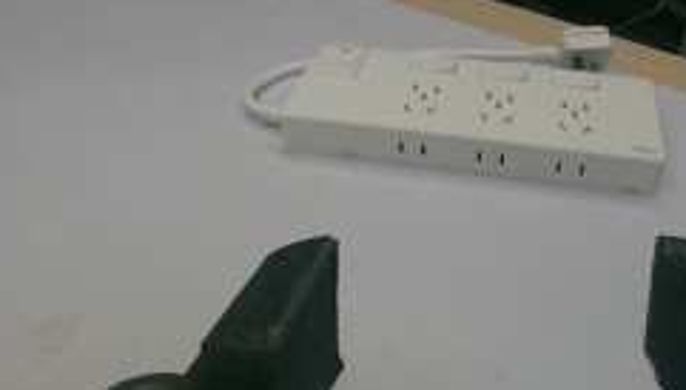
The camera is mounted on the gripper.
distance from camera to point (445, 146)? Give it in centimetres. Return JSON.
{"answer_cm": 34.1}
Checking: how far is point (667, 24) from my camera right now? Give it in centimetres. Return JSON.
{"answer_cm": 187.8}
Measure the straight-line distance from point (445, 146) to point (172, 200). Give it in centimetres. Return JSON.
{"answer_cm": 14.8}
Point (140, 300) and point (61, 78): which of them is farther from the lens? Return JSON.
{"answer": "point (61, 78)"}
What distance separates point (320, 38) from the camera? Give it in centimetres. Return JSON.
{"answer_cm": 48.0}
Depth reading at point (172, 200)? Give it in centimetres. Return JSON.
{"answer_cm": 34.4}
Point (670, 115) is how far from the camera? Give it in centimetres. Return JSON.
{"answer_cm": 38.0}
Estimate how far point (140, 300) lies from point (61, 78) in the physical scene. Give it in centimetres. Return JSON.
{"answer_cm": 22.2}
